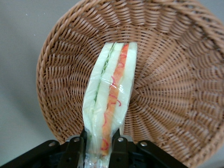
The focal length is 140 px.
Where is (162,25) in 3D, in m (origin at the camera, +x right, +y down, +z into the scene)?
(0.069, -0.085, 0.190)

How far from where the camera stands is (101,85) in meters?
0.154

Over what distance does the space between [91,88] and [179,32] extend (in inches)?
5.58

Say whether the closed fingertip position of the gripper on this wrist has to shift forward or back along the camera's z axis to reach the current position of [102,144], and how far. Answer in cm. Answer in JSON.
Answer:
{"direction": "back", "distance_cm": 3.1}

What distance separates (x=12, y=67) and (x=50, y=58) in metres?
0.136

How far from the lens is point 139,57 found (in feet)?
0.711

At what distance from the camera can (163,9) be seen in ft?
0.546

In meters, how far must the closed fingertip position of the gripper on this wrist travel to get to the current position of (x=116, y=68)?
0.076

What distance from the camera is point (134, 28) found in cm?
20.8

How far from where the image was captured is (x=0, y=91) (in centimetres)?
30.4

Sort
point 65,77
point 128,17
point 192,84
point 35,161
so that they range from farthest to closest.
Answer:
point 65,77 → point 192,84 → point 128,17 → point 35,161

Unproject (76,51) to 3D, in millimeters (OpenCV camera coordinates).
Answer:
(-62, -59, 229)

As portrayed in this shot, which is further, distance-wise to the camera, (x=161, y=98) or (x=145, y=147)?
(x=161, y=98)

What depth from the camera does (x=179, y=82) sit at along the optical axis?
0.709 ft

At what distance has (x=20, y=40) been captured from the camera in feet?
0.864

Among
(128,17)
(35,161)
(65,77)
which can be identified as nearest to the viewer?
(35,161)

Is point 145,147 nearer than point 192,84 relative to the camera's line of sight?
Yes

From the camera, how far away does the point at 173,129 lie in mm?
238

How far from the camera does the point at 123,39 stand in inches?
8.48

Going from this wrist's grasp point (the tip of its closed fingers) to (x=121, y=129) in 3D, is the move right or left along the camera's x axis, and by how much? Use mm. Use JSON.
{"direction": "right", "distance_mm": 22}

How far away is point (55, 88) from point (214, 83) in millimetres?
245

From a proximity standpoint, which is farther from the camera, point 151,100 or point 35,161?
point 151,100

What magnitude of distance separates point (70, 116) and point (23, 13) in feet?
0.683

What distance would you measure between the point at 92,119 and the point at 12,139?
32.0cm

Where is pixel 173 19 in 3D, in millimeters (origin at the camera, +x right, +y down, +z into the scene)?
(77, -84, 172)

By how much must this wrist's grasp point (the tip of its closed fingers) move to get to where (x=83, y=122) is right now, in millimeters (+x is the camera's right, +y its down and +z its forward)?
(-47, 21, 107)

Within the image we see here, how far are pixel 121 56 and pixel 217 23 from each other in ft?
0.367
